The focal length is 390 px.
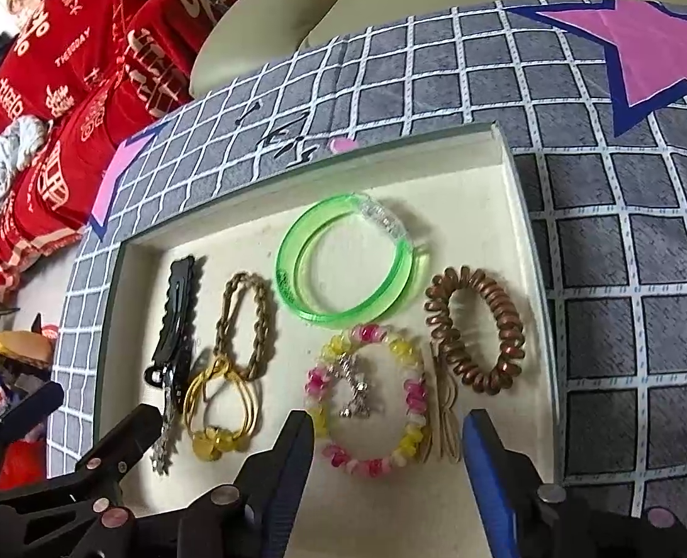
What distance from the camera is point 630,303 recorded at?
142 millimetres

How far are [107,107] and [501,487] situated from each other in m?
1.217

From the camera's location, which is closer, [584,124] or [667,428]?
[667,428]

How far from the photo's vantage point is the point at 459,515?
142 mm

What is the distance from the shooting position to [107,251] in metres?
0.360

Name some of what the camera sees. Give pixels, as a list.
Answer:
- bead bracelet (368,397)
- coil hair tie (475,328)
- green bangle (346,272)

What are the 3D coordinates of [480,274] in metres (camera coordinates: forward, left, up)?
(0.169, -0.062, 0.003)

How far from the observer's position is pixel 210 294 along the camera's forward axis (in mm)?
254

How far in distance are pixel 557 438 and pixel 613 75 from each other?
0.232 m

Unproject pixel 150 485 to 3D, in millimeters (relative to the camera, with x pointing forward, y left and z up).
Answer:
(226, 145, -142)

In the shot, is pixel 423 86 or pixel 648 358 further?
pixel 423 86

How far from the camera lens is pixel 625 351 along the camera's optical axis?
13.6 centimetres

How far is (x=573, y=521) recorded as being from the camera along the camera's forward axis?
0.057 meters

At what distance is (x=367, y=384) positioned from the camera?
18.2 centimetres

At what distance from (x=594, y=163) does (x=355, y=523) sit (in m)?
0.226

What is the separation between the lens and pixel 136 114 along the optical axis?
857 millimetres

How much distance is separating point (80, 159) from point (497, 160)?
1283 millimetres

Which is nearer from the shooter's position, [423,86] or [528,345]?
[528,345]
